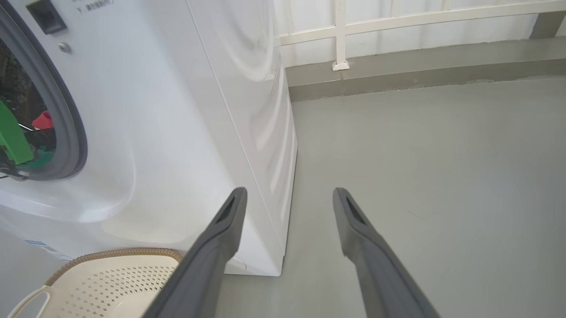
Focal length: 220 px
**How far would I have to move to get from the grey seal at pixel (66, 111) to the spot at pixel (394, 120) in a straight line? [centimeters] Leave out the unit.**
77.6

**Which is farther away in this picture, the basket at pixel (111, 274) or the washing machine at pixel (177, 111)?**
basket

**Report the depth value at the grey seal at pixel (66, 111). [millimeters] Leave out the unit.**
203

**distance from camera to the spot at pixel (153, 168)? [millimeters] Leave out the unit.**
217

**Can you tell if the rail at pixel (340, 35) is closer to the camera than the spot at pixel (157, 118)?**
nope

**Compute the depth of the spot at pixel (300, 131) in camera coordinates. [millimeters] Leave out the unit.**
761

